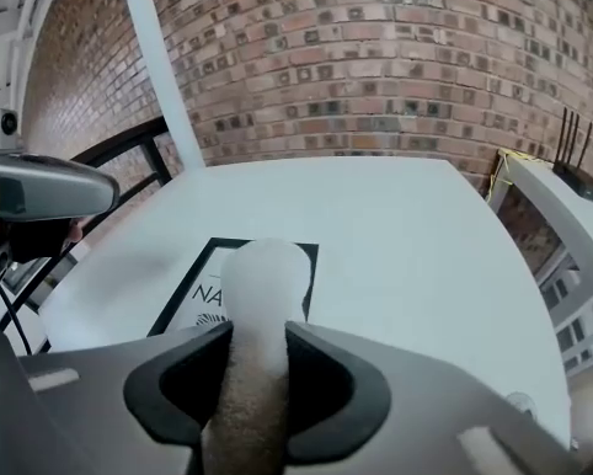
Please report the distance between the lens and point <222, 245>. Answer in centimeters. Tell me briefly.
From the viewpoint of this photo, point <222, 245> is 24.4 cm away.

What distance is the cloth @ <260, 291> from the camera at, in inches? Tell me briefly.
In this image, the depth of the cloth @ <260, 291> is roughly 4.2 in.

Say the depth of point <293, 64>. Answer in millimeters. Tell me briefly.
The estimated depth of point <293, 64> from the camera is 486 mm.

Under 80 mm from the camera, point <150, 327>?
no

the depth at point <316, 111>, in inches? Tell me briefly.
The z-distance from the camera to point <316, 111> is 23.1 in.

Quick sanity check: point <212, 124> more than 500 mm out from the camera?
yes

